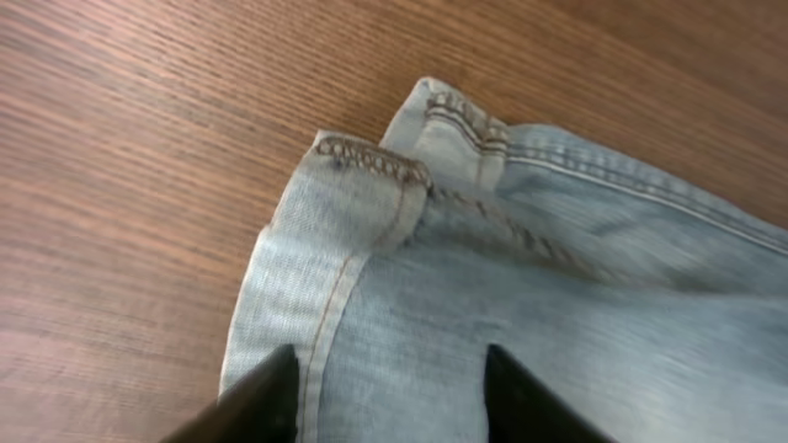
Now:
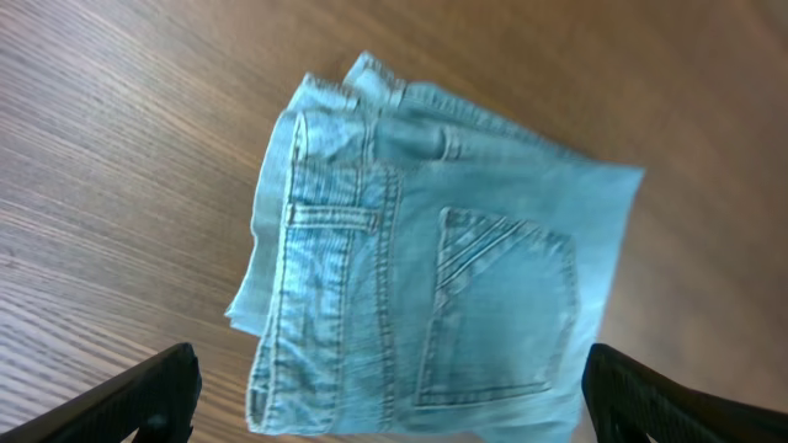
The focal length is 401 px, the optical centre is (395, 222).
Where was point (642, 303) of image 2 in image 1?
out of view
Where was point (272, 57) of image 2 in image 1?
[337, 99]
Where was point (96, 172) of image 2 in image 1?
[71, 371]
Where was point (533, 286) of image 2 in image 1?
out of view
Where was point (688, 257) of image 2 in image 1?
out of view
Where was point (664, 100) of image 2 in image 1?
out of view
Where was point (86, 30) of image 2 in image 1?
out of view
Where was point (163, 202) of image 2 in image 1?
[193, 392]
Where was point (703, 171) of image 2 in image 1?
out of view
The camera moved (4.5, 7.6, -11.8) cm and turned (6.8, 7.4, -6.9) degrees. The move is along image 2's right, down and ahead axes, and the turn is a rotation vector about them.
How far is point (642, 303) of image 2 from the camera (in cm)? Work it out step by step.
Same point in image 1: out of view, so can't triangulate
Depth by eye ≈ 37.5 cm
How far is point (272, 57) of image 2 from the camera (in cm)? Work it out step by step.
Same point in image 1: (337, 99)
Lens distortion: small
Corrected for the turn = (337, 99) rotated by (-6.8, -7.4, 6.9) degrees = (298, 138)
Disparity in y = 138 − 57 = 81 px
Pixels from centre = 138 − 222 = -84 px
Depth = (focal length × move down − pixels from centre × move ahead) ÷ disparity = (401 × 7.6 − (-84) × (-11.8)) ÷ 81 = (3047.6 − 991.2) ÷ 81 = 2056.4 ÷ 81 = 25.4 cm
